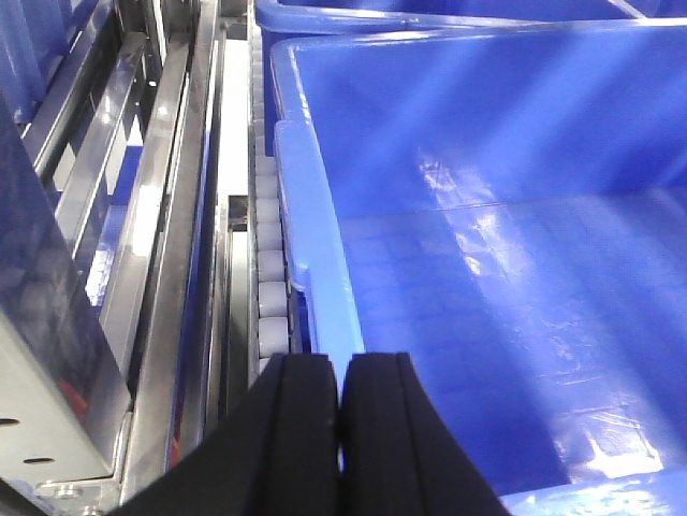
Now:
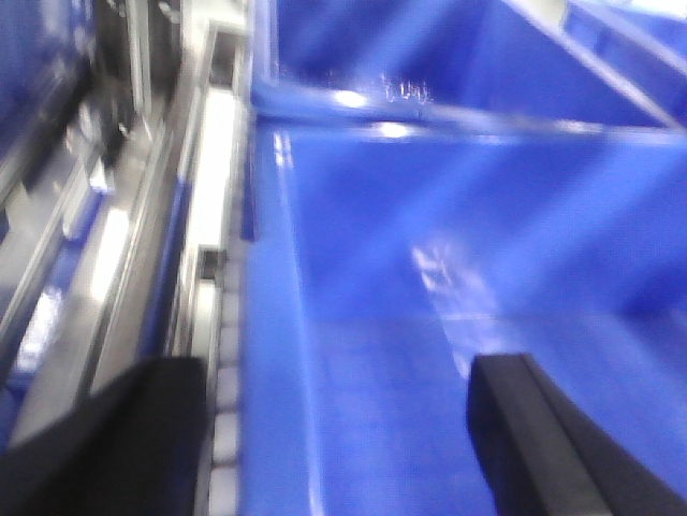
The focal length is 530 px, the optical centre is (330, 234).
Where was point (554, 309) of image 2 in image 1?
[542, 194]
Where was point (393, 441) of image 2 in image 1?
[405, 297]
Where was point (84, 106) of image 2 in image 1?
[117, 63]
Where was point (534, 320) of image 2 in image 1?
[524, 205]
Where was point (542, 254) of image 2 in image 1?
[525, 142]
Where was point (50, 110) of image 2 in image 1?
[93, 67]
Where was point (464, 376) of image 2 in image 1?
[463, 249]
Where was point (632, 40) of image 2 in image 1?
out of view
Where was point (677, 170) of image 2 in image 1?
[635, 54]
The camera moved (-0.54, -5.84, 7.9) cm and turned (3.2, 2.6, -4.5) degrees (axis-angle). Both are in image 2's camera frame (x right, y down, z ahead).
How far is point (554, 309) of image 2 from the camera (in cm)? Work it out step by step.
Same point in image 1: (542, 194)
Lens distortion: small
Without the rotation = (542, 194) rotated by (-3.2, -2.6, 4.5) degrees = (516, 240)
Disparity in y = 240 - 309 = -69 px
Pixels from centre = 240 - 234 = 6 px
Depth = (focal length × move down - pixels from centre × move ahead) / disparity = (530 × (-5.84) - 6 × 7.9) / (-69) = (-3095.2 - 47.4) / (-69) = -3142.6 / (-69) = 45.5 cm
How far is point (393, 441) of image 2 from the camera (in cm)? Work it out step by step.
Same point in image 1: (405, 297)
Lens distortion: small
Without the rotation = (405, 297) rotated by (-3.2, -2.6, 4.5) degrees = (375, 332)
Disparity in y = 332 - 441 = -109 px
Pixels from centre = 332 - 234 = 98 px
Depth = (focal length × move down - pixels from centre × move ahead) / disparity = (530 × (-5.84) - 98 × 7.9) / (-109) = (-3095.2 - 774.2) / (-109) = -3869.4 / (-109) = 35.5 cm
